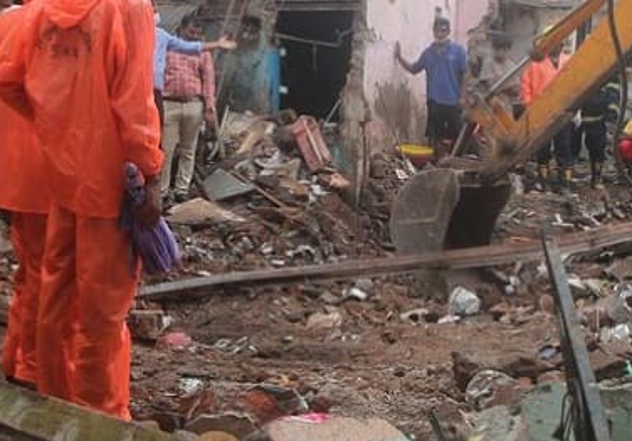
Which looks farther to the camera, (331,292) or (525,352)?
(331,292)

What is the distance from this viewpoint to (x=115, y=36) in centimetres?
375

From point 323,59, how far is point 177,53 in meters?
5.66

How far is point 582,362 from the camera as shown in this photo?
10.6ft

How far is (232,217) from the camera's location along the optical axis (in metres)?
10.5

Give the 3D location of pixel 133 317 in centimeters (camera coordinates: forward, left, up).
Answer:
(705, 113, -60)

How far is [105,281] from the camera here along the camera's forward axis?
3.81 m

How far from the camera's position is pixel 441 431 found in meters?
3.44

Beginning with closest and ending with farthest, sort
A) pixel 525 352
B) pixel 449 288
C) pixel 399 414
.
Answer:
pixel 399 414 < pixel 525 352 < pixel 449 288

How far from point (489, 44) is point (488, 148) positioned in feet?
31.6

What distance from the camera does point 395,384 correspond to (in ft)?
19.3

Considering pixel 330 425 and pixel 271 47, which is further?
pixel 271 47

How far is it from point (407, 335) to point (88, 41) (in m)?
4.19

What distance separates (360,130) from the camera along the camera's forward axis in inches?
559

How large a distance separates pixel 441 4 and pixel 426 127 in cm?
234

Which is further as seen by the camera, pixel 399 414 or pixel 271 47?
pixel 271 47

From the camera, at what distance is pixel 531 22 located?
18.5m

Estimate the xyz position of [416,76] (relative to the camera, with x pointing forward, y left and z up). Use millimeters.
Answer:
(15550, -1363, 1962)

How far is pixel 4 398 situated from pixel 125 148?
1.35m

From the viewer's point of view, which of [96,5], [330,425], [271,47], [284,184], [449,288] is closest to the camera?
[330,425]

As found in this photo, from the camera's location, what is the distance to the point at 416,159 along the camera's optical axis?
542 inches

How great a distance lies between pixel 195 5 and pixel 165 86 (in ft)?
17.0

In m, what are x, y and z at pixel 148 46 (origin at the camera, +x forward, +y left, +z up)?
(3.79, 0.56, 0.58)
